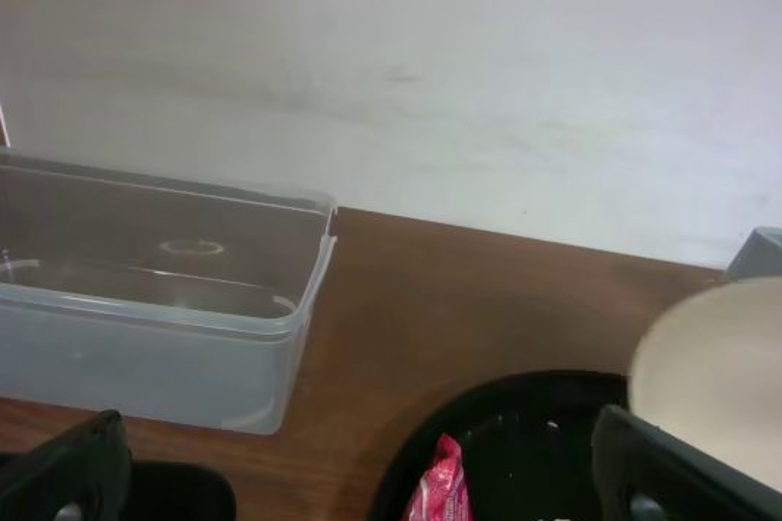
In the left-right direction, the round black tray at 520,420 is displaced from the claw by 109 millimetres right.
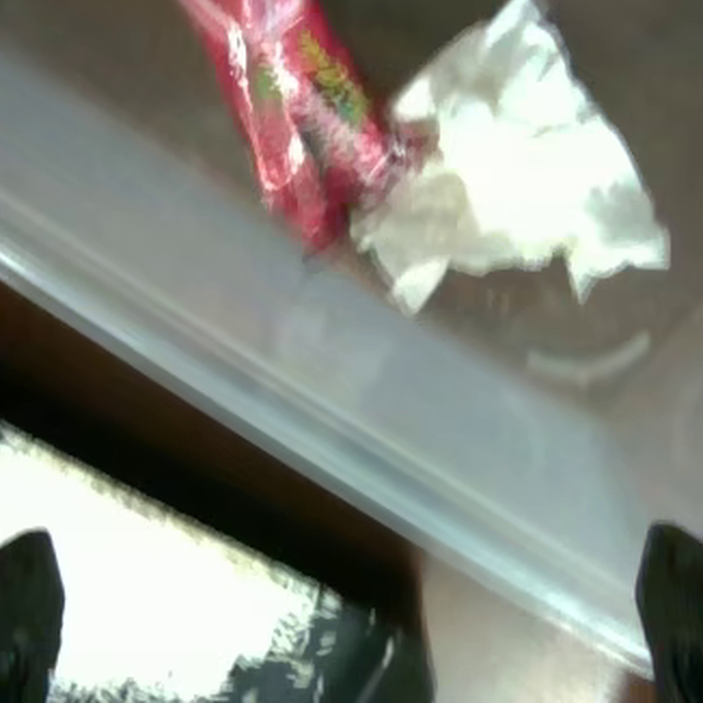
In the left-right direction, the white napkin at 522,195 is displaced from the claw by 45 millimetres right.
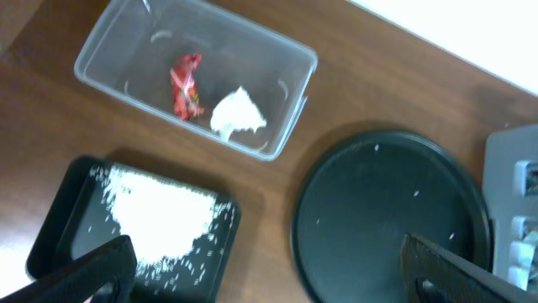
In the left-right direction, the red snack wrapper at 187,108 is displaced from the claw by 137 millimetres left.
